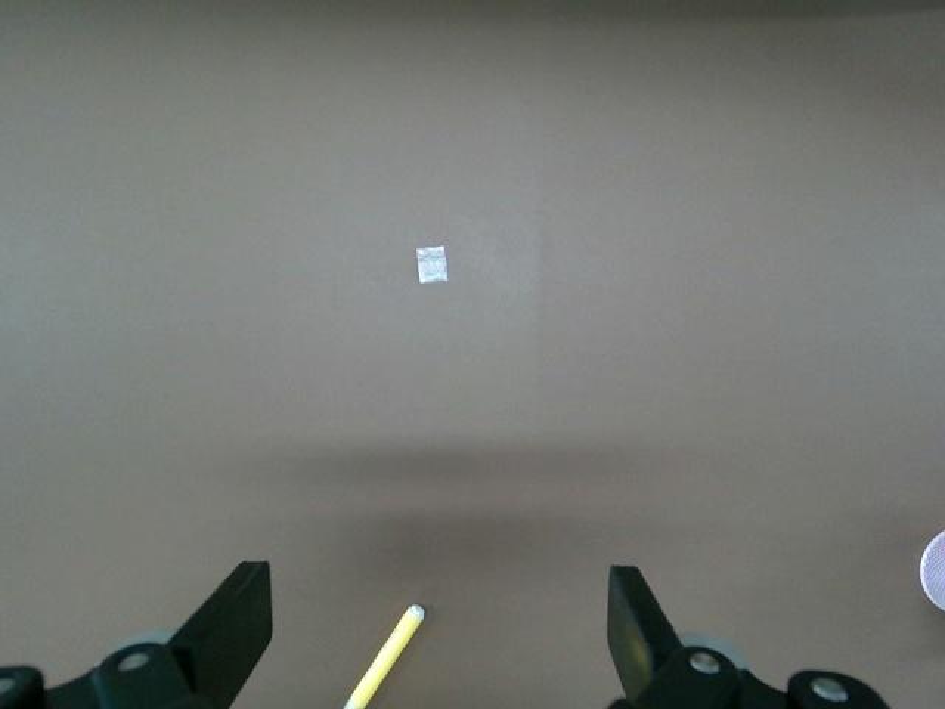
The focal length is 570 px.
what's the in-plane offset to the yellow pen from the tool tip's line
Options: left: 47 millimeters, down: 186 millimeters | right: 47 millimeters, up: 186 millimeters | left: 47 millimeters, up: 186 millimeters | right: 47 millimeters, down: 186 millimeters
left: 47 millimeters, down: 186 millimeters
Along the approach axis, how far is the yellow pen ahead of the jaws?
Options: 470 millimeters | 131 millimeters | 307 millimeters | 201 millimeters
307 millimeters
